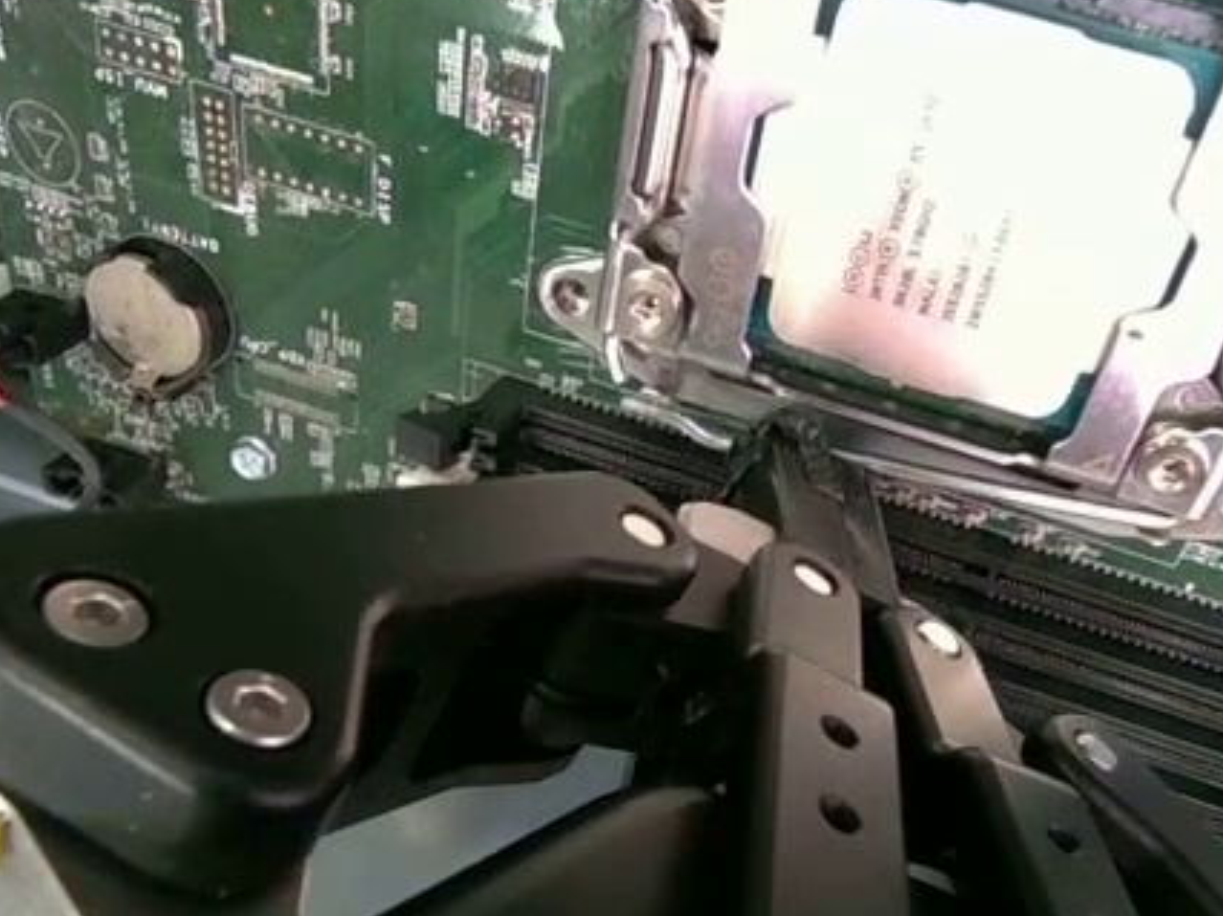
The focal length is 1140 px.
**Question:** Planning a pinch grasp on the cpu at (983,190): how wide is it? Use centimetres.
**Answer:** 4.9 centimetres.

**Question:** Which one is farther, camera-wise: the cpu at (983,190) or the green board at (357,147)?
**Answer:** The green board.

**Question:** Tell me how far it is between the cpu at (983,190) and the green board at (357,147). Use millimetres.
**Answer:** 85 millimetres.

